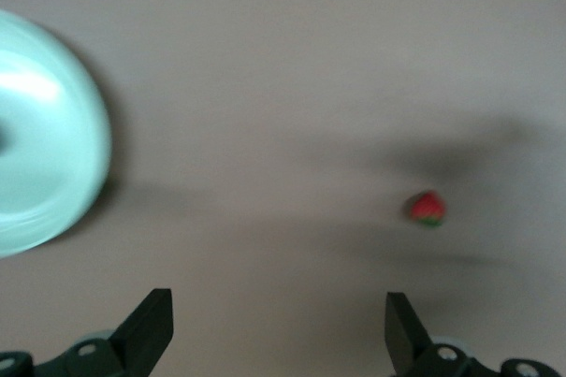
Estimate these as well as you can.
To reach the mint-green plate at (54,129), the hand has to go left.
Getting the TCP in line with the strawberry takes 13 centimetres to the right and 1 centimetre up.
Only counting the approach direction, the mint-green plate is forward of the fingertip plane by 14 centimetres.
